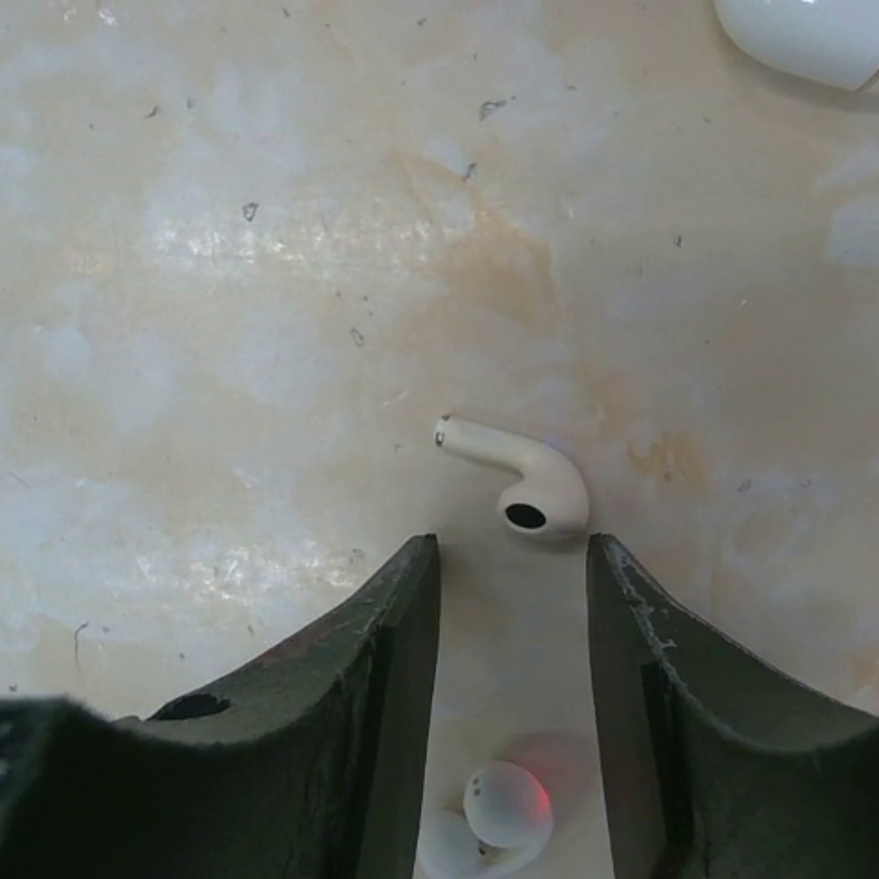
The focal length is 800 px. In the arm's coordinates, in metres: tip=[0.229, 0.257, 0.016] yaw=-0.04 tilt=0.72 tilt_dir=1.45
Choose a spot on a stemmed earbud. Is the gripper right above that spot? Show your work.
Stemmed earbud: at (553, 488)
Going straight down, the gripper lands at: (513, 549)
Offset right in the picture ~ 0.008 m
Offset up in the picture ~ 0.012 m
Picture right, in the arm's axes = (cos(yaw), sin(yaw)) = (cos(-0.04), sin(-0.04)) = (0.999, -0.040)
Picture up, in the arm's axes = (-sin(yaw), cos(yaw)) = (0.040, 0.999)
Move = offset right * picture right + offset up * picture up = 0.008 * (0.999, -0.040) + 0.012 * (0.040, 0.999) = (0.008, 0.012) m
Target = tip + move = (0.229, 0.257) + (0.008, 0.012) = (0.237, 0.269) m
Distance to move = sqrt(0.008**2 + 0.012**2) = 0.014 m
Lined up (within 0.02 m)? 0.014 < 0.02, so yes
